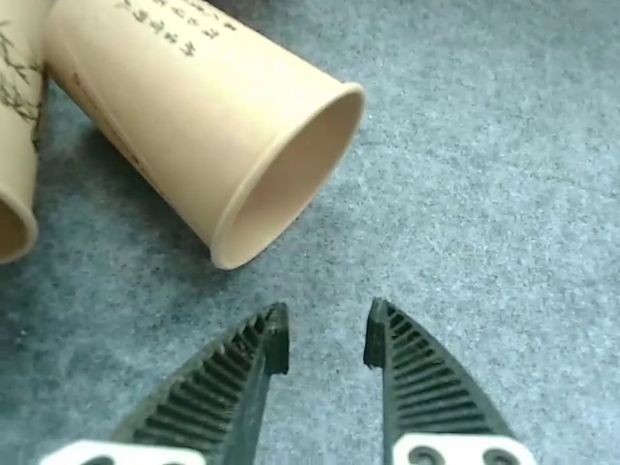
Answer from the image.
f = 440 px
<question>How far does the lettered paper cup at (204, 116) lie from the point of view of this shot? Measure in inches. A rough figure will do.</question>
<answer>5 inches.</answer>
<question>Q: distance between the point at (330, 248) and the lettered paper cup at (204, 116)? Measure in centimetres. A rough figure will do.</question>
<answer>9 centimetres.</answer>
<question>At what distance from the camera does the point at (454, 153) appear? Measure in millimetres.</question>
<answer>220 millimetres.</answer>
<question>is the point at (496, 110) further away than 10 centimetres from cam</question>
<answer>Yep.</answer>
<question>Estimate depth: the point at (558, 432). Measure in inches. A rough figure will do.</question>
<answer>7 inches.</answer>
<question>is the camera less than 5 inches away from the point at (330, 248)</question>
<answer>Nope.</answer>
